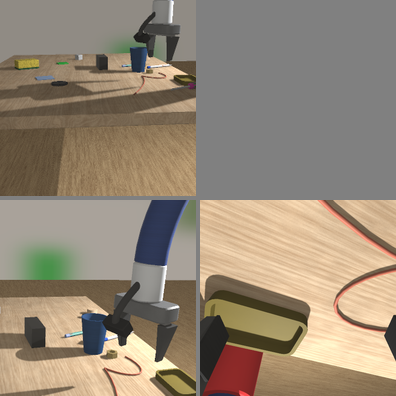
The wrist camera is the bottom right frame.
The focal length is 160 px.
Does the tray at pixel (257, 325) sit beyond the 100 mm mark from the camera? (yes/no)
yes
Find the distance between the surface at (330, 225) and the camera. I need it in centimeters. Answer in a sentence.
The depth of the surface at (330, 225) is 12.6 cm.
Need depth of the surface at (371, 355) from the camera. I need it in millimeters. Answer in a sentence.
The surface at (371, 355) lies at roughly 233 mm from the camera.
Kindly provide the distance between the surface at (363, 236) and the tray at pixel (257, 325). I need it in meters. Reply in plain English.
Straight-line distance, the surface at (363, 236) to the tray at pixel (257, 325): 0.145 m.
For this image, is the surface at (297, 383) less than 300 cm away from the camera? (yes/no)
yes
